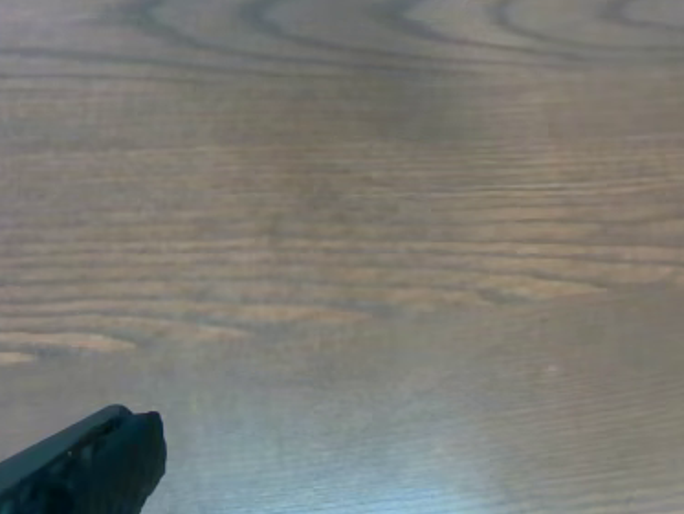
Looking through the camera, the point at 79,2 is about 47.7 centimeters away.
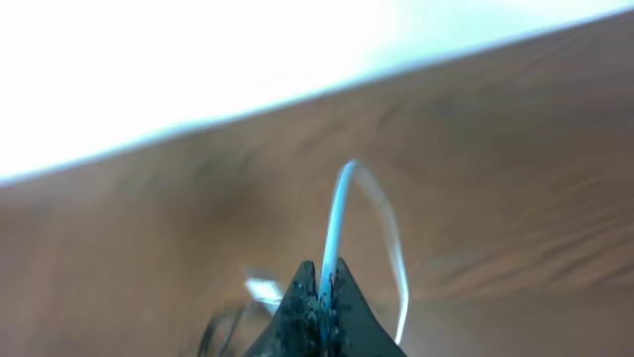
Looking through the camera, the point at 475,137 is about 45.7 centimeters away.
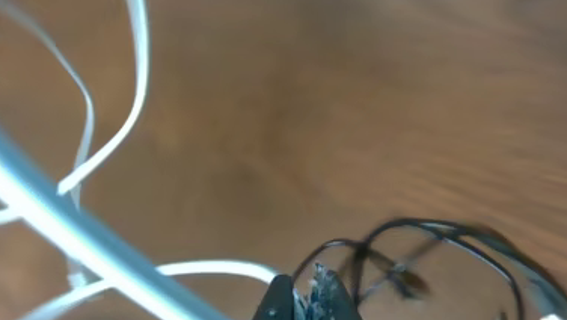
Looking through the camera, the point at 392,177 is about 47.4 centimeters away.
